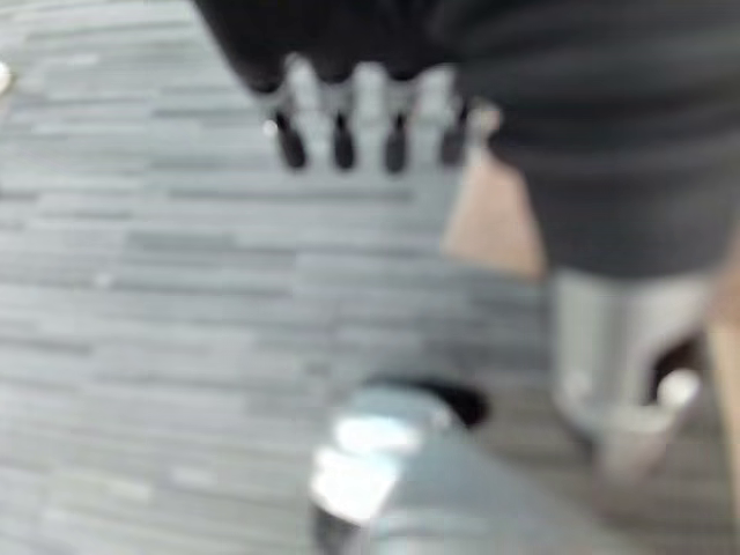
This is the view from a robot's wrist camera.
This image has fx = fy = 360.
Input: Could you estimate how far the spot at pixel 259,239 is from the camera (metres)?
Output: The depth is 0.615 m.
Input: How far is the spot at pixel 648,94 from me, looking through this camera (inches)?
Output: I'd say 3.3 in.
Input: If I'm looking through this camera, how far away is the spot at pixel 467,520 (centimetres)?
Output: Somewhere near 15.3 cm.
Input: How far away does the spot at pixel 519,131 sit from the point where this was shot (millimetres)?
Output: Estimated at 102 mm.
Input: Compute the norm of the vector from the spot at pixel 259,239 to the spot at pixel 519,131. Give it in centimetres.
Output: Around 56.9 cm, point to point.
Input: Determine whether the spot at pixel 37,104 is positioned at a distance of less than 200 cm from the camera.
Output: Yes
